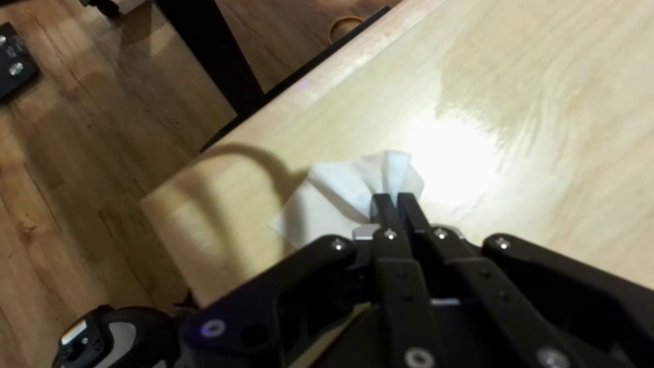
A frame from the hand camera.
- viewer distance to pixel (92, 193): 107.4 cm
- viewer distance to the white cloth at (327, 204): 17.9 cm
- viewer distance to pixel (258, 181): 19.0 cm
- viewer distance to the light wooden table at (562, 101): 18.2 cm
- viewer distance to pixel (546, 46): 19.2 cm
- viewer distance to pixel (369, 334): 8.6 cm
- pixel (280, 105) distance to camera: 20.1 cm
